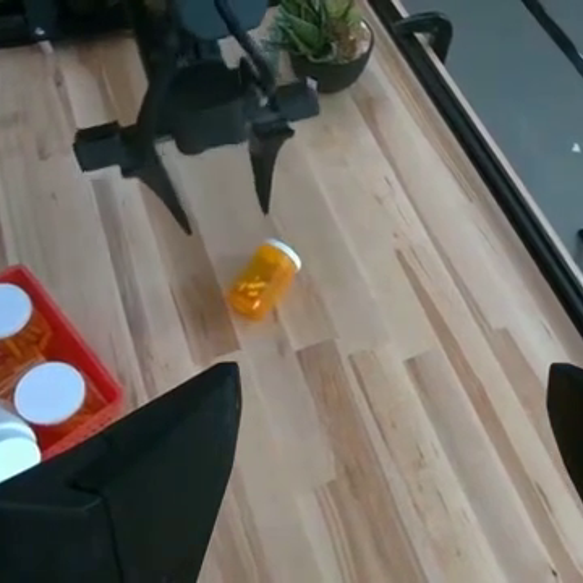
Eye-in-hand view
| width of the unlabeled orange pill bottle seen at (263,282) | 0.04 m |
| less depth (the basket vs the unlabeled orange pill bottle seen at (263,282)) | the basket |
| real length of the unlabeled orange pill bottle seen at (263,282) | 0.07 m |
